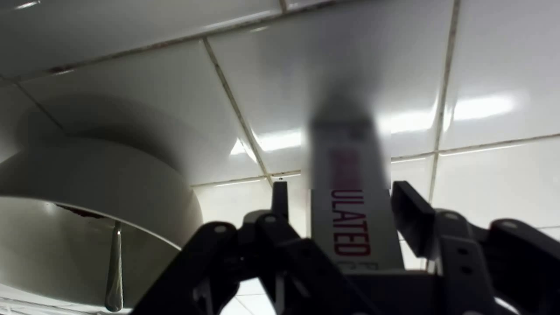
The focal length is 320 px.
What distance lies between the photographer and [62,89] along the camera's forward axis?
0.175 m

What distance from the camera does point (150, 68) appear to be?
16.2 centimetres

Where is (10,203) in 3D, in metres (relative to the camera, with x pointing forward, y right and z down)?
(0.212, -0.179, 0.029)

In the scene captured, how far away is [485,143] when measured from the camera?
19.0cm

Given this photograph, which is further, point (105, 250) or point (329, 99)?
point (105, 250)

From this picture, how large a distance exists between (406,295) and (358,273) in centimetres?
1.5

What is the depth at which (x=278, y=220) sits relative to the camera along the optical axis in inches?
4.83

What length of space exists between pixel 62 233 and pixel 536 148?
33.2 cm

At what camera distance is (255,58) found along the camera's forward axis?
0.508 feet

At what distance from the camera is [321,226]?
14.2cm

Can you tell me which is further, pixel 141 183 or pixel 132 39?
pixel 141 183

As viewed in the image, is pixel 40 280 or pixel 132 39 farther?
pixel 40 280

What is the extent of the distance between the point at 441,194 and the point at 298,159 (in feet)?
0.357

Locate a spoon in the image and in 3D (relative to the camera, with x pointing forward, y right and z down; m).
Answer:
(114,276), at (0.236, -0.123, 0.086)

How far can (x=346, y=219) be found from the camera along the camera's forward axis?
144 millimetres

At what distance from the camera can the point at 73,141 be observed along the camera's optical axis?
183 millimetres

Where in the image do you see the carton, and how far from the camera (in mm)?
(356, 222), 143 mm

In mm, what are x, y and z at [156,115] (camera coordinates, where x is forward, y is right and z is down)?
(186, -73, -25)

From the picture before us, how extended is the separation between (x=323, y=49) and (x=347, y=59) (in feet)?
0.042
